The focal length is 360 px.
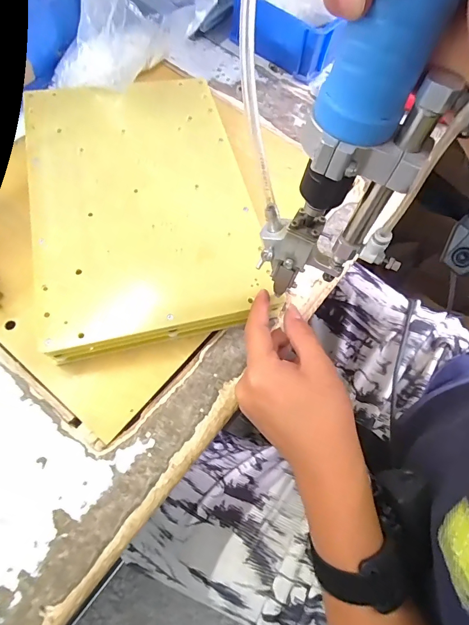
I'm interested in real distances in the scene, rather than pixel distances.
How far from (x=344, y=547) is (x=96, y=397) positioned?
0.690 ft

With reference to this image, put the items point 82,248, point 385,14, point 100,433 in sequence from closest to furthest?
point 385,14 → point 100,433 → point 82,248

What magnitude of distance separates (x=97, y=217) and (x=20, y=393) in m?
0.16

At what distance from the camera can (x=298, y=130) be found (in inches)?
17.31

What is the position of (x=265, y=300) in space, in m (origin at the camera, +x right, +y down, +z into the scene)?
(0.025, -0.009, 0.283)

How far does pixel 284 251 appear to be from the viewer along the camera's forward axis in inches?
9.60

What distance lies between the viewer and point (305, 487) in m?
0.26

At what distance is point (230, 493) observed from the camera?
38.1cm

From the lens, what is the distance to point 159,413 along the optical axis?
28.4cm

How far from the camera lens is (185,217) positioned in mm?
332

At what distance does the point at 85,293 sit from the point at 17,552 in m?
0.18

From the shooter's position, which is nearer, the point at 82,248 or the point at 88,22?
the point at 82,248

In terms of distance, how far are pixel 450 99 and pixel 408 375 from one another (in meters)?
0.33

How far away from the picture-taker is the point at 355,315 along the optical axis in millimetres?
478

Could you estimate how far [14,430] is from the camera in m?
0.27

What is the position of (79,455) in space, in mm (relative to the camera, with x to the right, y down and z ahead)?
(-115, 107, 266)

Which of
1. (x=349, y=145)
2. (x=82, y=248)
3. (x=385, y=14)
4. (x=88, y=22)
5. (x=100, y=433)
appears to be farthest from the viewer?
(x=88, y=22)

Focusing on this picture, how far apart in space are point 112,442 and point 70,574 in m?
0.08

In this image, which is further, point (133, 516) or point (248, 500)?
point (248, 500)

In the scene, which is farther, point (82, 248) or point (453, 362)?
point (453, 362)

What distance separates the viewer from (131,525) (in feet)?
0.82

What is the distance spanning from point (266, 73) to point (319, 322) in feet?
1.12

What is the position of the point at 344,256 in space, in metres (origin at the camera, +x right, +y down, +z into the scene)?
(0.070, -0.036, 0.228)
